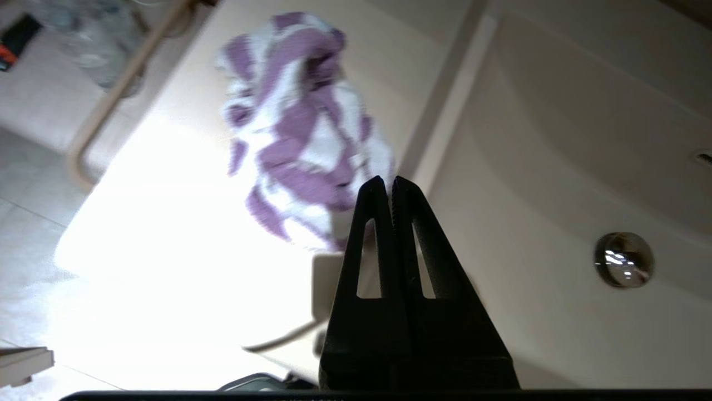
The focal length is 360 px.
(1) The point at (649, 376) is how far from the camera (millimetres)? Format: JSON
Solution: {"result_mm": 391}
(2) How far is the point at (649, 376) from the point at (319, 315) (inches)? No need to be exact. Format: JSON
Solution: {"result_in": 15}
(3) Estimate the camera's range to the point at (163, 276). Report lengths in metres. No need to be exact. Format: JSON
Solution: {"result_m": 0.28}
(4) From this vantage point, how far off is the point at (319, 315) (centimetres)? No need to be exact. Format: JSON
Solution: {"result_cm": 29}
